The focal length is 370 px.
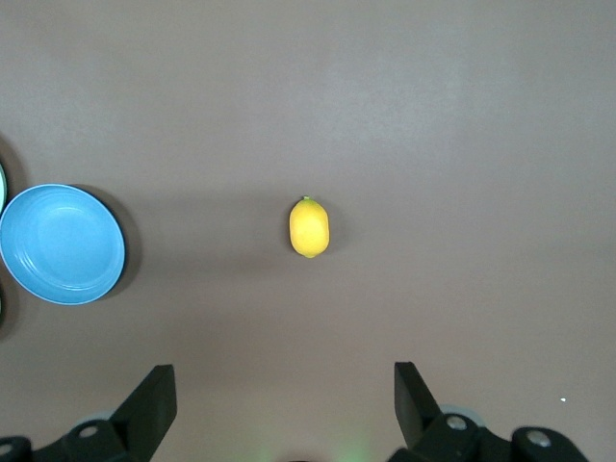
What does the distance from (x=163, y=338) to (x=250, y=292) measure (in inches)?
7.03

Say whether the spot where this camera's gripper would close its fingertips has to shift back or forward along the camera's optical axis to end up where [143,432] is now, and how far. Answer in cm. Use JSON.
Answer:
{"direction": "back", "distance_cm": 4.4}

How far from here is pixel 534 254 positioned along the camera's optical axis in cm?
60.3

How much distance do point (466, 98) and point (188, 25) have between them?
42.2 centimetres

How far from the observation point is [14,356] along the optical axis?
25.80 inches

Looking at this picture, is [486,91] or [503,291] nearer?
[486,91]

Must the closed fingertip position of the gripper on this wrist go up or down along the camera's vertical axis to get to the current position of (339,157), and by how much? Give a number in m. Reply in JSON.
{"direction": "up", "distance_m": 0.175}

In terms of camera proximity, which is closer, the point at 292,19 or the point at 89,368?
the point at 292,19

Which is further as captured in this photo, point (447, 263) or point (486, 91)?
point (447, 263)

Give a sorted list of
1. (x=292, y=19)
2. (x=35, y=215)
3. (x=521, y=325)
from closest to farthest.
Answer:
(x=292, y=19) → (x=35, y=215) → (x=521, y=325)

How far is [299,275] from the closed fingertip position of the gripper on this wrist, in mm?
453

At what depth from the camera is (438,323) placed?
0.63m

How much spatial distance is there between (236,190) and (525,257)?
48.0 centimetres

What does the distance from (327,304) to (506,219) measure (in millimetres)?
319

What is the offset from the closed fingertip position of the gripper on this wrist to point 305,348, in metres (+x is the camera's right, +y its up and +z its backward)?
(0.003, -0.142, -0.481)

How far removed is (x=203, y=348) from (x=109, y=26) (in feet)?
1.73

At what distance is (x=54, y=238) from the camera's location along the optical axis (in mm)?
598

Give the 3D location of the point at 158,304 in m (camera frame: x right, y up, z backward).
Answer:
(-0.258, -0.122, -0.630)

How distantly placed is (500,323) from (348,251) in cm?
29.0

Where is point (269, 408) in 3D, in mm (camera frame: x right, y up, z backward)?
(-75, -319, -672)

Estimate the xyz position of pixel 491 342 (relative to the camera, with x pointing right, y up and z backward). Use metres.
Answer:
(0.312, -0.189, -0.638)

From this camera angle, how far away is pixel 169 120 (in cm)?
56.5

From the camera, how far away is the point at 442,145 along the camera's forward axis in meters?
0.57

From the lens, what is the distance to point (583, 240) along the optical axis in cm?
59.6

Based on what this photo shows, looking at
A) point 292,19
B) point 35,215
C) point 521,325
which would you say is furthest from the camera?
point 521,325

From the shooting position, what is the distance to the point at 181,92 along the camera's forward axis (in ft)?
1.82

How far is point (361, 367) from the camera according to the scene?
65.1 cm
